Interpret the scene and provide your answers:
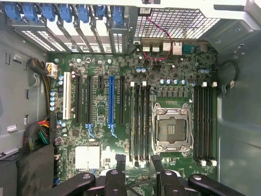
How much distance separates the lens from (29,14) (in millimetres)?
186

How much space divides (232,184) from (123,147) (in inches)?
7.81

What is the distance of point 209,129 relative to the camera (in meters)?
0.313

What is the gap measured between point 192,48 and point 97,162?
0.283 meters

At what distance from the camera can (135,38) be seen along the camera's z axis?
0.280 metres

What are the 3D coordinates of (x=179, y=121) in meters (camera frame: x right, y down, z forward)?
(0.095, 0.042, 0.310)

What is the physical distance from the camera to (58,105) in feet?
0.995

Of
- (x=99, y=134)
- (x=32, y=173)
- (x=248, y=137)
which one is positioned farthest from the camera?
(x=99, y=134)

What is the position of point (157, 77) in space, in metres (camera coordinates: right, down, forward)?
(0.054, -0.044, 0.314)

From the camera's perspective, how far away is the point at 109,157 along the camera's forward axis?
1.001 ft

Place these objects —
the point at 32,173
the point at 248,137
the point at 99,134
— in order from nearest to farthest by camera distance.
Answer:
1. the point at 32,173
2. the point at 248,137
3. the point at 99,134

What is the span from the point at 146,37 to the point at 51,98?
204 millimetres

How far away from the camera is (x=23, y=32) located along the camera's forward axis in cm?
21.5

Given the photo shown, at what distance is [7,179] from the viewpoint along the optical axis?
174 millimetres

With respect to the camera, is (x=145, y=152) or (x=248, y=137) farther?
(x=145, y=152)

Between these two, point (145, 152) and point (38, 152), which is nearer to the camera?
point (38, 152)

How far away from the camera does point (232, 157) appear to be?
0.888ft

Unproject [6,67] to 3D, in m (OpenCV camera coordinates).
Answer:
(-0.156, -0.041, 0.200)

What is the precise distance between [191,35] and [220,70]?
0.096m

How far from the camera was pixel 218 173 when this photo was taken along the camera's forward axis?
30.8 cm

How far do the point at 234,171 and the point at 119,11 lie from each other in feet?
0.995

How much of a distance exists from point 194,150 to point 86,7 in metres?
0.298

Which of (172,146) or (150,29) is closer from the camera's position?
(150,29)
